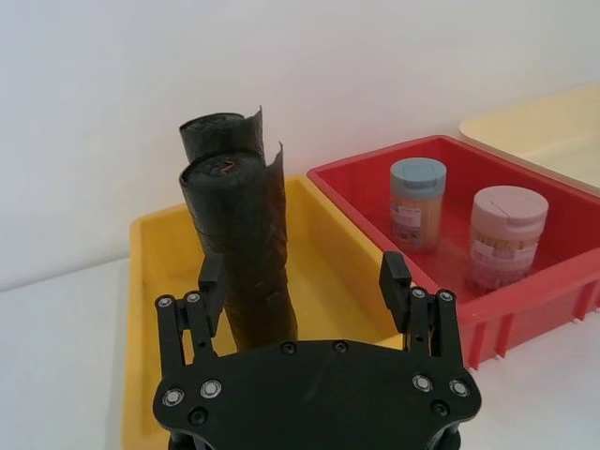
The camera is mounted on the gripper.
Find the real distance, not the image one, between the yellow bin near column 142, row 308 and the garbage bag near column 239, row 253. Give it in cm. Round it. Leave out the unit.
Answer: 11
The yellow bin near column 142, row 308 nearer to the lens than the garbage bag near column 239, row 253?
Answer: No
Of the two, the point at column 528, row 336 and the point at column 402, row 44, which one is farther back?
Answer: point at column 402, row 44
In this picture, how far from the camera is the point at column 326, row 171? Give it in cm. Round it. Leave out the unit.
Answer: 40
Can you tell how far the point at column 97, row 405 is from the camera? Give it in cm. Round it. Leave out the unit.
Answer: 27
More than 18cm between the camera and the point at column 409, row 15?
Answer: Yes
